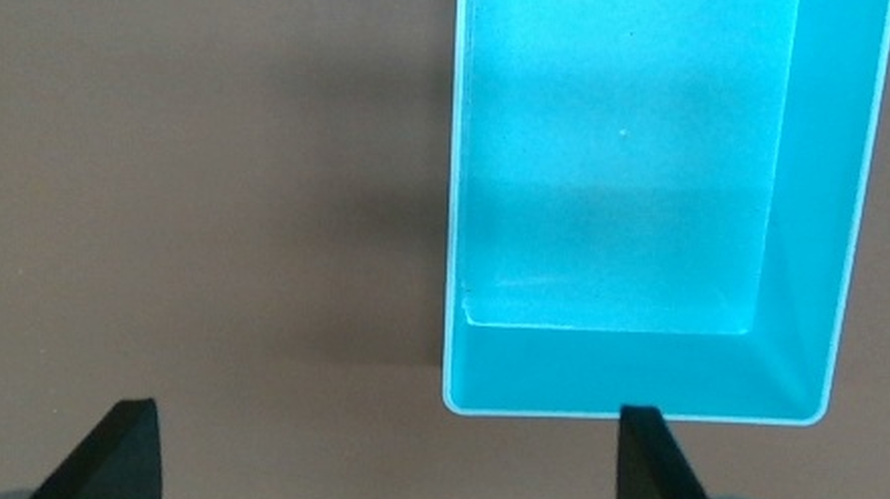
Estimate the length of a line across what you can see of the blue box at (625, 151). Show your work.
Actual size ≈ 25.6 cm
Endpoints: (454, 145), (868, 161)
Apparent size = √((868 − 454)² + (161 − 145)²) = 414 px
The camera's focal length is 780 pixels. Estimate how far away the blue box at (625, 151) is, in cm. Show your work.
Depth = focal length × actual size / apparent size = 780 × 25.6 / 414 = 48.2 cm
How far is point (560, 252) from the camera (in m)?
0.56
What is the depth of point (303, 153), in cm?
54.7
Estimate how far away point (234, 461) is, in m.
0.60
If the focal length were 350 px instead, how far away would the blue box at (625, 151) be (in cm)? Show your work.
Depth = focal length × actual size / apparent size = 350 × 25.6 / 414 = 21.6 cm
